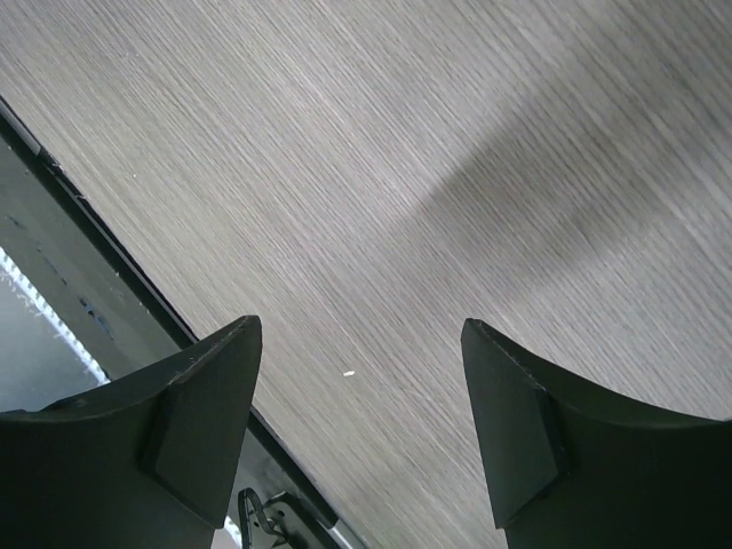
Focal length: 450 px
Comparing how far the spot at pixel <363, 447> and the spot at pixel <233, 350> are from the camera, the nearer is the spot at pixel <233, 350>.
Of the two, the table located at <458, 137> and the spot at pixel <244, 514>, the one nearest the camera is the table located at <458, 137>.
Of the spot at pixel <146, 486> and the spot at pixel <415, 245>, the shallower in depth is the spot at pixel <146, 486>.
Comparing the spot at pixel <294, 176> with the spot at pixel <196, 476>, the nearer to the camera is the spot at pixel <196, 476>.
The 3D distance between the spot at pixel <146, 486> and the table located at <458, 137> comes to 7 in.
